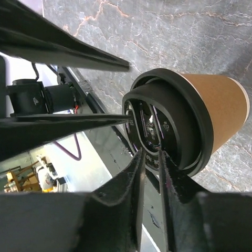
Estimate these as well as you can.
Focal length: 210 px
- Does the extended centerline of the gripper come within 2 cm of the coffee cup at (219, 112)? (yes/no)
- no
